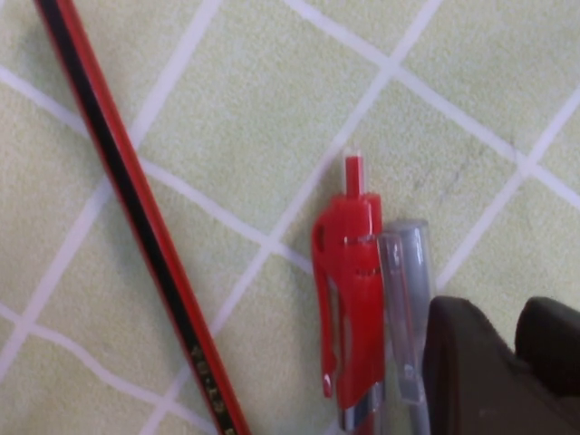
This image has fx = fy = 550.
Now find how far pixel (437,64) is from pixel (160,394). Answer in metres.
0.102 metres.
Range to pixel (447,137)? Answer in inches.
4.9 inches.
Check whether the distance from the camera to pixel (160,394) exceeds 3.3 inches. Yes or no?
Yes.
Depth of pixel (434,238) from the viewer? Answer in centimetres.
13.0 centimetres.
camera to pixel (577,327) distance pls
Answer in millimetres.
97 millimetres.
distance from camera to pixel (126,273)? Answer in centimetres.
13.0 centimetres.
